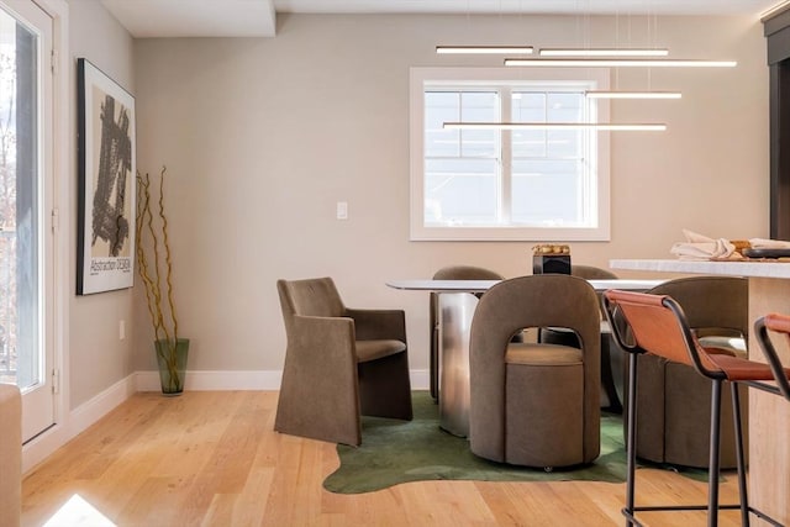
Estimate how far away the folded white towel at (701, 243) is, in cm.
180.6
